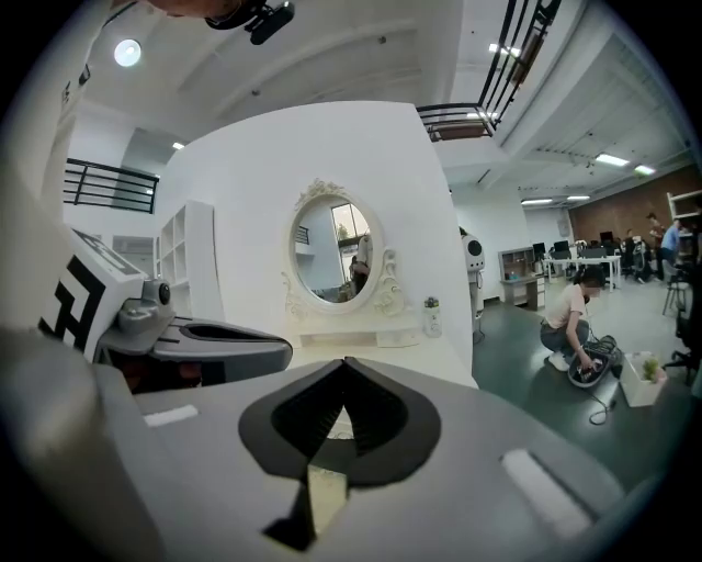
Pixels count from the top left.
the surface at (442, 243) depth value	27.5 in
3D dist the surface at (442, 243) to the surface at (434, 195)	9.1 in
the surface at (346, 299) z-depth	33.2 in
greater camera distance (the surface at (464, 221), the surface at (410, 302))	The surface at (464, 221)
the surface at (461, 184) range from camera	110.6 in
